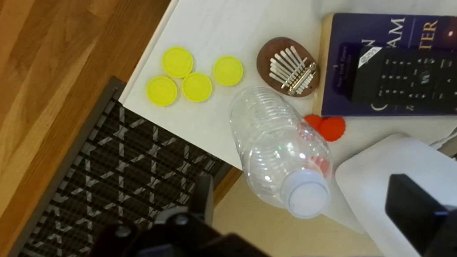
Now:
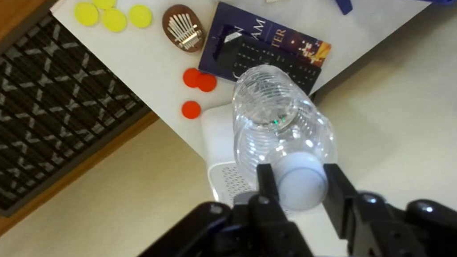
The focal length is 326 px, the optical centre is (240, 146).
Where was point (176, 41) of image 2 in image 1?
[284, 87]
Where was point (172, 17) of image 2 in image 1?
[273, 57]
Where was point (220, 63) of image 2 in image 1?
[354, 98]
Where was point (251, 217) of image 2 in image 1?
on the gripper
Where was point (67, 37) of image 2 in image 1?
[133, 116]
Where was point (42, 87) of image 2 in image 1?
[122, 173]
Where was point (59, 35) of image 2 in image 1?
[125, 117]
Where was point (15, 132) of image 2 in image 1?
[108, 224]
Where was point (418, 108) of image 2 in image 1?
out of view
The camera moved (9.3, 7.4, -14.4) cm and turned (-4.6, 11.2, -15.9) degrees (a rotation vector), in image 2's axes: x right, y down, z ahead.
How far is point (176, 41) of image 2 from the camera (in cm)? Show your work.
Same point in image 1: (284, 87)
Lens distortion: small
Without the rotation = (284, 87) rotated by (4.6, -11.2, 15.9) degrees = (239, 66)
Parallax in x = 239 - 176 = 63 px
Pixels from centre = 239 - 240 = -1 px
Depth = (focal length * move right - pixels from centre * move ahead) / parallax = (326 * 9.3 - (-1) * (-14.4)) / 63 = (3031.8 - 14.4) / 63 = 3017.4 / 63 = 47.9 cm
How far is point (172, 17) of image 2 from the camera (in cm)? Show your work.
Same point in image 1: (273, 57)
Lens distortion: small
Without the rotation = (273, 57) rotated by (4.6, -11.2, 15.9) degrees = (237, 33)
Parallax in x = 237 - 172 = 65 px
Pixels from centre = 237 - 240 = -3 px
Depth = (focal length * move right - pixels from centre * move ahead) / parallax = (326 * 9.3 - (-3) * (-14.4)) / 65 = (3031.8 - 43.2) / 65 = 2988.6 / 65 = 46.0 cm
